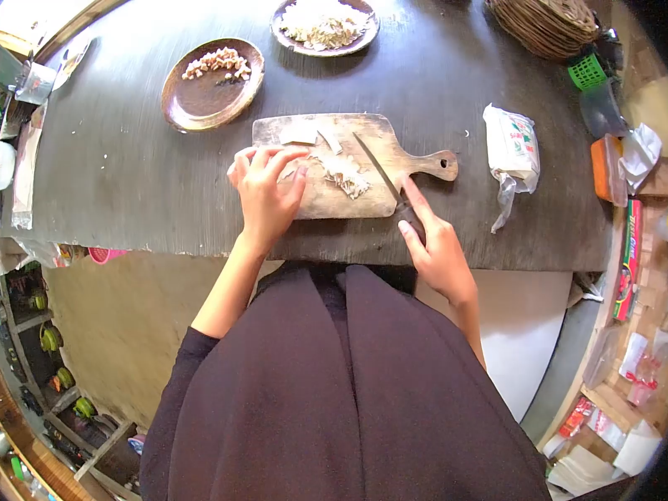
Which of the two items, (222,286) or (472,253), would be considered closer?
(222,286)

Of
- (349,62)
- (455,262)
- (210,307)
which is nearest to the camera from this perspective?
(455,262)

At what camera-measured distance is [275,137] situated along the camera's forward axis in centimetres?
35.2

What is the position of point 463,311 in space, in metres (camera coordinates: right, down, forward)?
(0.160, 0.074, 0.283)

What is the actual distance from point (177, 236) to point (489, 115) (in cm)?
58.3

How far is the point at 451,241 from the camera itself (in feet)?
0.939

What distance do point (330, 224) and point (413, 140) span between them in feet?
0.630

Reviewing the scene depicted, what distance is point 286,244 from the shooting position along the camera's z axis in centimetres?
39.6

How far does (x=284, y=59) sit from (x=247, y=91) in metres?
0.094

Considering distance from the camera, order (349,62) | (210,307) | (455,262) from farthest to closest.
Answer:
(349,62), (210,307), (455,262)

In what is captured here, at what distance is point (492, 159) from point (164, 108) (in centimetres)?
57.9

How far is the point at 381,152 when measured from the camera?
355mm

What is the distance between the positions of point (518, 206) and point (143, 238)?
708 millimetres

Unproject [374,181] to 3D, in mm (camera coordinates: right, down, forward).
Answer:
(59, -101, 365)

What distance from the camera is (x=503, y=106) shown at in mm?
356

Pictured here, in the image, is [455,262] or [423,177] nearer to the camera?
[455,262]

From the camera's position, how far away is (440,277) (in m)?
0.285

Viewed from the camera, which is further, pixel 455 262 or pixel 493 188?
pixel 493 188

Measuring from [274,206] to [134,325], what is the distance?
171.7 centimetres

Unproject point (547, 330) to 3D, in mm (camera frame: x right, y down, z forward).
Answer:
(715, 264, 608)

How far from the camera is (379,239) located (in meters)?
0.394

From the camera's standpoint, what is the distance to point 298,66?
0.352 metres

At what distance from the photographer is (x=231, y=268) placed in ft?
1.058
